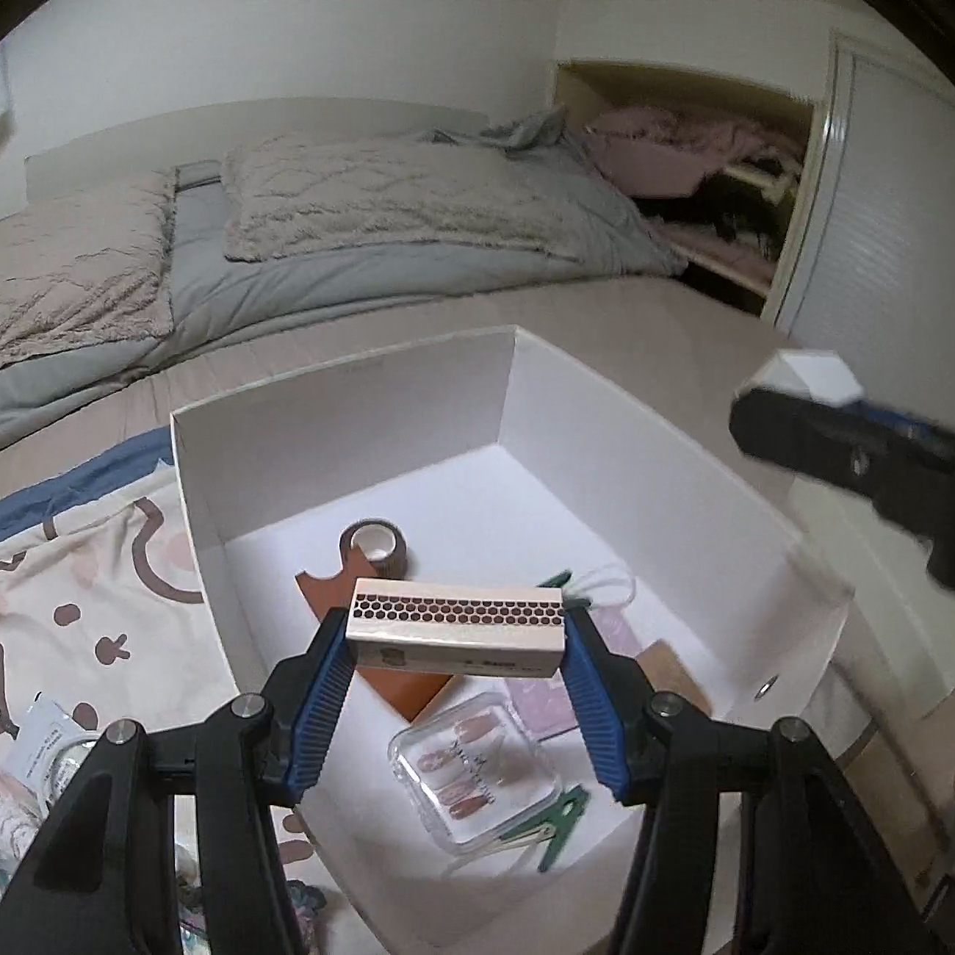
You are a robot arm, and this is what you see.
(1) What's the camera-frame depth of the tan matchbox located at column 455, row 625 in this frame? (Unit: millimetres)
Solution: About 109 mm.
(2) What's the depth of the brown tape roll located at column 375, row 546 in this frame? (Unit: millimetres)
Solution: About 299 mm.
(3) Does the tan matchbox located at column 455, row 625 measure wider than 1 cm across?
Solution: Yes.
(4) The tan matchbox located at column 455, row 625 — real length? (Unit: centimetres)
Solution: About 5.5 cm.
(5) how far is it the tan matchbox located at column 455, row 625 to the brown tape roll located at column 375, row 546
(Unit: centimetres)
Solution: About 19.8 cm.
